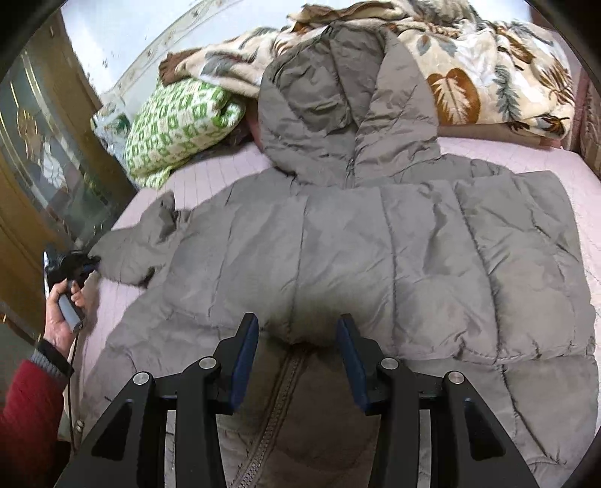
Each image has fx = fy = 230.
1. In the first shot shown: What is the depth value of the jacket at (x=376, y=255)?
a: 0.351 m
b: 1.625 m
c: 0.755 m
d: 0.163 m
d
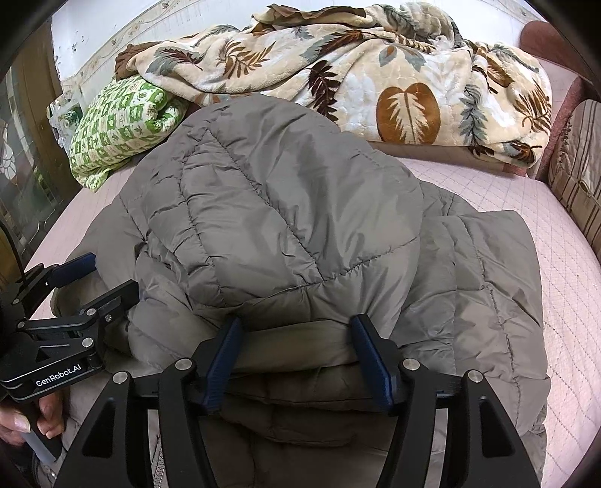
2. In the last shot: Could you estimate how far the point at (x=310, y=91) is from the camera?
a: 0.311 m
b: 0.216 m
a
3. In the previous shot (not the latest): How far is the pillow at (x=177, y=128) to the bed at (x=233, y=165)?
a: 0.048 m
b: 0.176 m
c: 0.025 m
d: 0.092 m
b
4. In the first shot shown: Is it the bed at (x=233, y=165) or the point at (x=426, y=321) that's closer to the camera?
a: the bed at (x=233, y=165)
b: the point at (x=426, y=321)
b
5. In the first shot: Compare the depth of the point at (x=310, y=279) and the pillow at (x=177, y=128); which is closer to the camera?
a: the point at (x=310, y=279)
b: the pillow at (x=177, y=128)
a
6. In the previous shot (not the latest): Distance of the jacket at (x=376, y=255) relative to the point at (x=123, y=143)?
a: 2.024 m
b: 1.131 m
b
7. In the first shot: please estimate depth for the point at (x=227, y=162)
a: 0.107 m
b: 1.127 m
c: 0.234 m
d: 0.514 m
d
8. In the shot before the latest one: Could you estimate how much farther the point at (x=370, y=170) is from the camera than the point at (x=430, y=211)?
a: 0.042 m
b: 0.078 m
b
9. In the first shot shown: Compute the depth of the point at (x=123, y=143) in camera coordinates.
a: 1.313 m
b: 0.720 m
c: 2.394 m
b
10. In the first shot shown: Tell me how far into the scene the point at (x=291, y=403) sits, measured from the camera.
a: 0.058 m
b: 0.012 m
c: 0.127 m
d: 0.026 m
c
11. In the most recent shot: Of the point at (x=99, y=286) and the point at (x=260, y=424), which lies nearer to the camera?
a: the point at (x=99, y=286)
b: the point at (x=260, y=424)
b
